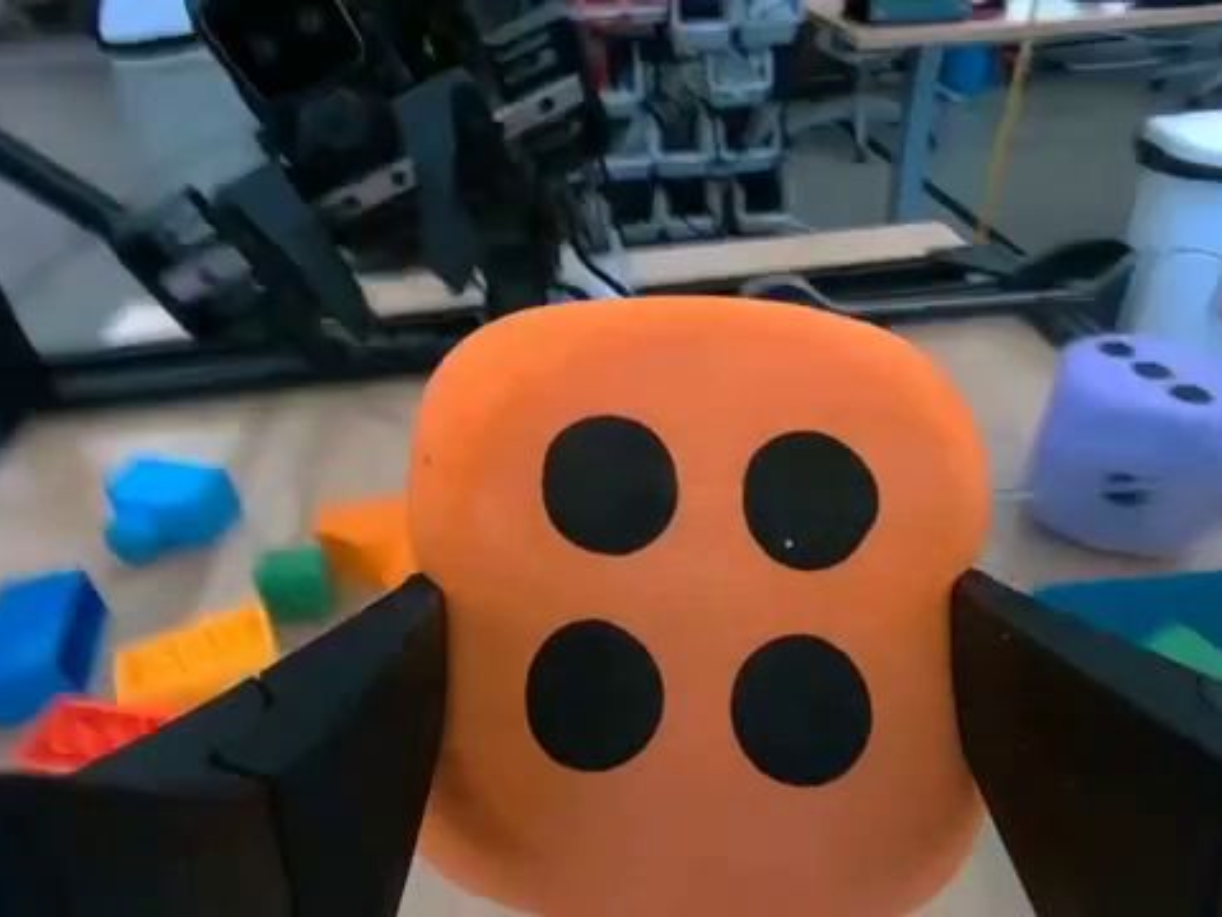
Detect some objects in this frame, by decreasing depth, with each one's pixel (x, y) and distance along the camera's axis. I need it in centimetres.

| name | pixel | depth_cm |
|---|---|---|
| storage bin rack | [688, 87] | 202.8 |
| blue toy block | [161, 505] | 43.8 |
| orange toy block | [365, 541] | 40.4 |
| green toy block | [294, 584] | 38.9 |
| yellow toy block | [184, 668] | 35.7 |

